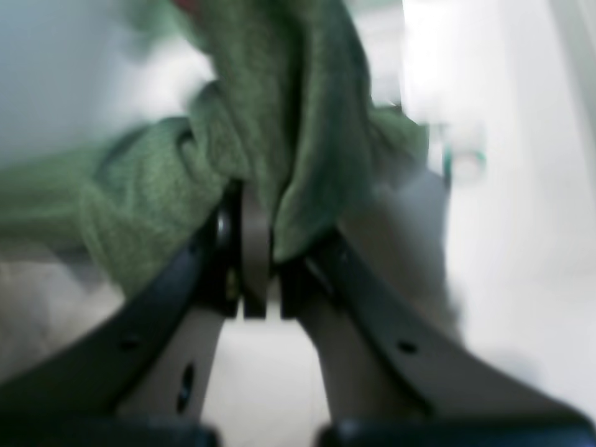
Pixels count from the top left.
- For this image, determine the depth of pixel (450, 259).
- 454 mm
- Determine whether pixel (572, 178) is located at a distance greater than 700 mm from the camera. (yes/no)
- No
- Does the gap between the lens and pixel (408, 106) exceed 400 mm? (yes/no)
- Yes
- I'm checking: pixel (267, 414) further than 800 mm from the camera? (yes/no)
- No
- Say how far pixel (256, 375) is from pixel (455, 110).
- 472 mm
